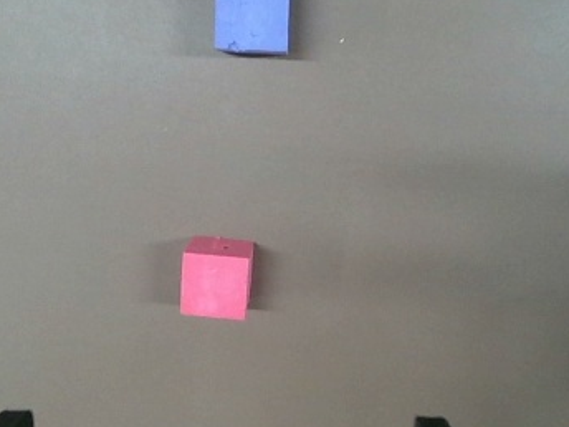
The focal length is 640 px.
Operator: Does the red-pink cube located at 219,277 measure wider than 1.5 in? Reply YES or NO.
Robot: YES
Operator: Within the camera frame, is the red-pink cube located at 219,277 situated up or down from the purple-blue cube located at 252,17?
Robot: down
